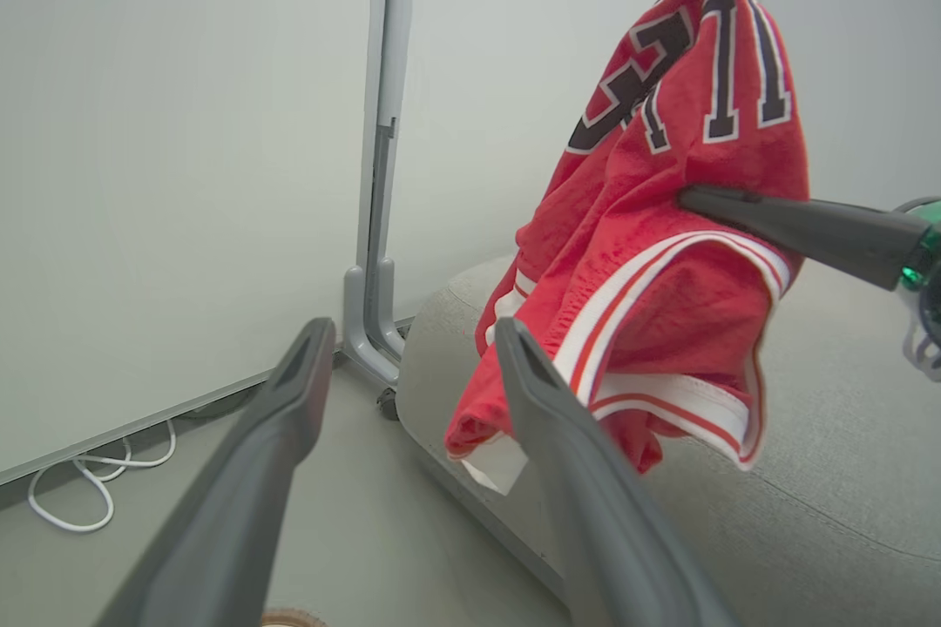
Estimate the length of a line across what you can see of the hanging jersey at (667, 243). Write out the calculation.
Physical size ≈ 12.1 cm
Endpoints: (535, 214), (797, 273)
Size in the image = √((797 - 535)² + (273 - 214)²) = 269 px
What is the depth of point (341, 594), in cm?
52.0
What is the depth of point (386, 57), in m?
0.66
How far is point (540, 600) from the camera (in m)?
0.54
